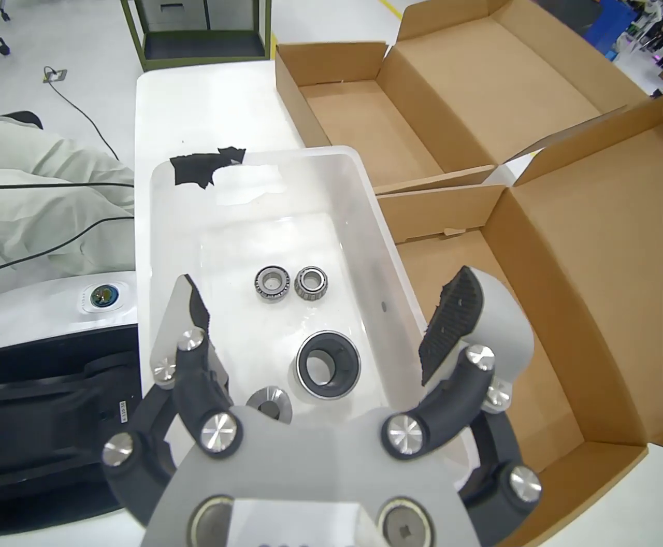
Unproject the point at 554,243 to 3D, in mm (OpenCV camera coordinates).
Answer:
(258, -22, 262)

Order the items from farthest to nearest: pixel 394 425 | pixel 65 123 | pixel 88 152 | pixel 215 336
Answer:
pixel 65 123, pixel 88 152, pixel 215 336, pixel 394 425

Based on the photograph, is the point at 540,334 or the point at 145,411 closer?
the point at 145,411

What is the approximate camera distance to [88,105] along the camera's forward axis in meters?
1.12

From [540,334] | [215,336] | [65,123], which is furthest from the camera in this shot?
[65,123]

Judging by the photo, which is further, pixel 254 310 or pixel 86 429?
pixel 86 429

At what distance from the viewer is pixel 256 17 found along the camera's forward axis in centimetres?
124.9

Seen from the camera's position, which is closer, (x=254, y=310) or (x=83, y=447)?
(x=254, y=310)

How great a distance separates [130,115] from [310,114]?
1325mm

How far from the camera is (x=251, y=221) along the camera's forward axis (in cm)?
31.3

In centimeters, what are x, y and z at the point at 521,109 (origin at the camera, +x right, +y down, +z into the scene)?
(29.1, -22.7, 34.1)

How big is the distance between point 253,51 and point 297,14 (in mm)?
915

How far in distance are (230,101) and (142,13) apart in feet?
4.73

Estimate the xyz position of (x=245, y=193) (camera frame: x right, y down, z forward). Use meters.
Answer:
(-0.087, -0.076, 0.270)

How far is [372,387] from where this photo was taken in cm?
24.7

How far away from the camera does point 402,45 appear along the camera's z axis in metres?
0.41

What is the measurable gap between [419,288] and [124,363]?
2.010ft

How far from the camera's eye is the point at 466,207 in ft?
1.01

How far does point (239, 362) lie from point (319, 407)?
8.9 centimetres

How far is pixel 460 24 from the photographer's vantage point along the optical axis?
1.376ft

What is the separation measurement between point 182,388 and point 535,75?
0.58m

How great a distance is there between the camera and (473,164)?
13.51 inches

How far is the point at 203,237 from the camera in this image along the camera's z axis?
29.6cm
